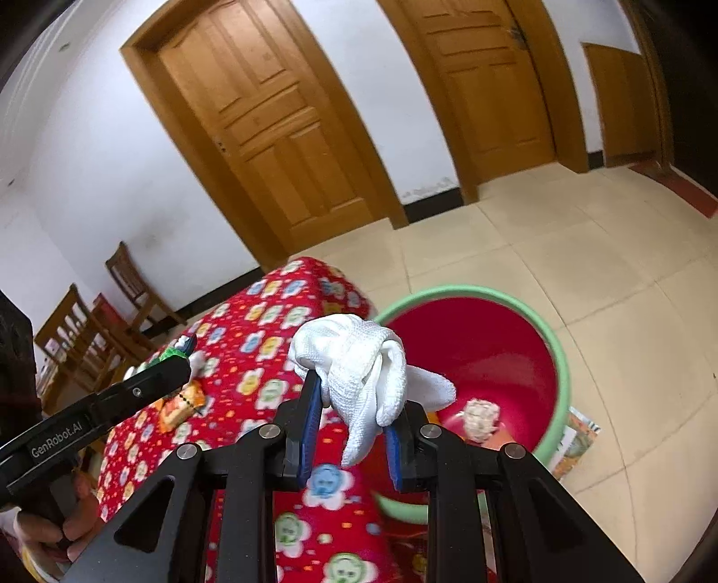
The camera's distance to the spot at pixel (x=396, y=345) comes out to 104 mm.
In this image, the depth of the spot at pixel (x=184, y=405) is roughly 299 mm.
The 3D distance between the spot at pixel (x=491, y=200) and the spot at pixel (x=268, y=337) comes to 1500 mm.
